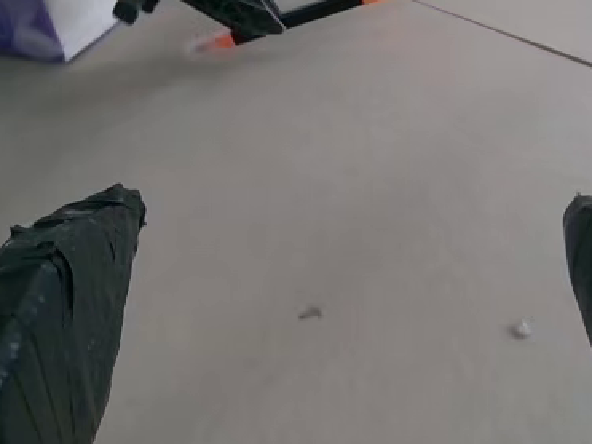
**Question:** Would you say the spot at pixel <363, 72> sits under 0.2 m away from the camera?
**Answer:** No

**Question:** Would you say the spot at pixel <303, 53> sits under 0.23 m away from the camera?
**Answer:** No

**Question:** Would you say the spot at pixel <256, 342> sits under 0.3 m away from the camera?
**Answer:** Yes

